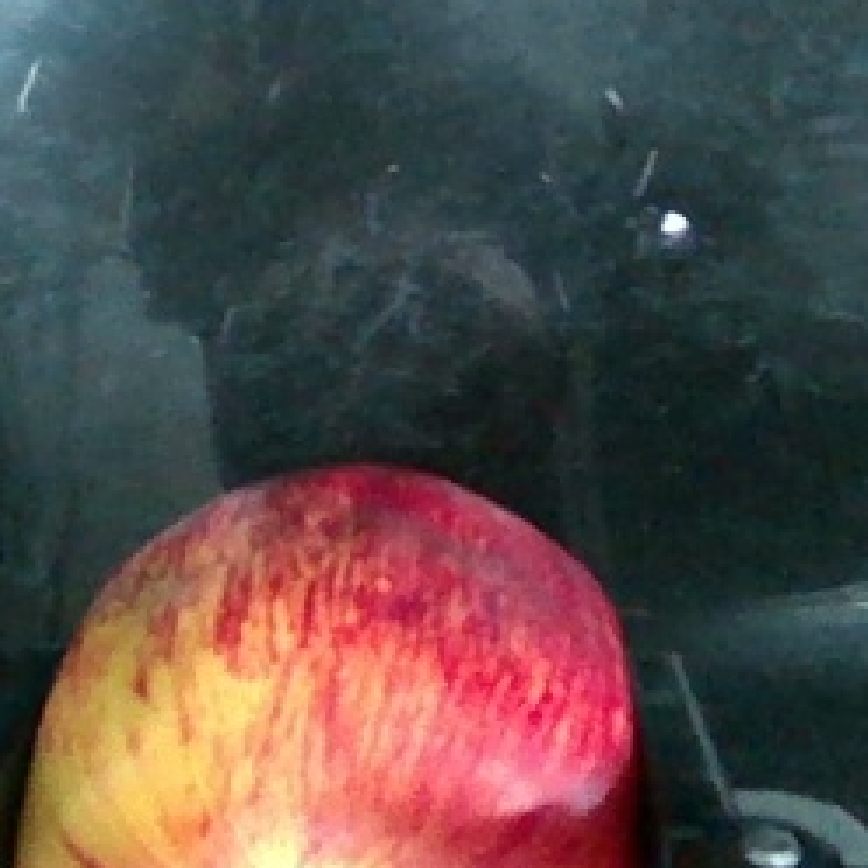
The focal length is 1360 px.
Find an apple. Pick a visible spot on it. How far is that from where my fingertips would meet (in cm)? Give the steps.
Where the fingertips would meet: pixel (346, 758), depth ≈ 16.4 cm
Apple: pixel (334, 775), depth ≈ 12.2 cm
Ahead = object depth − fingertip depth = 12.2 − 16.4 = -4.2 cm
Right of the fingertips ≈ 0.2 cm
Down from the fingertips ≈ -1.4 cm
Total distance = √(ahead² + right² + down²) = √((-4.2)² + 0.2² + (-1.4)²) = 4.4 cm
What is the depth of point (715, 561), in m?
0.213
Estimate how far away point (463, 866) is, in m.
0.121
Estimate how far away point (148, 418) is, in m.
0.208
